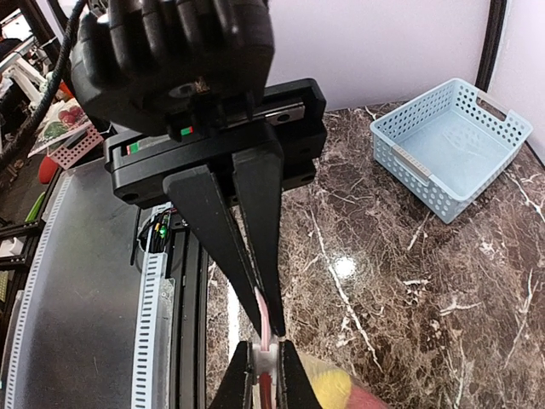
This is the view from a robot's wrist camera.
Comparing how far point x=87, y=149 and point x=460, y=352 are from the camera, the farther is point x=87, y=149.
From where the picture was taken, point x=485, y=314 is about 31.6 cm away.
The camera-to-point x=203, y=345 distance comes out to 38.8 cm.
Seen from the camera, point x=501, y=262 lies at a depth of 35.0 cm.
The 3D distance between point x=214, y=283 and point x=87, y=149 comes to 61.3 cm.
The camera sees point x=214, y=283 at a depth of 44.7 cm.
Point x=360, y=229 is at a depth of 44.7 cm.
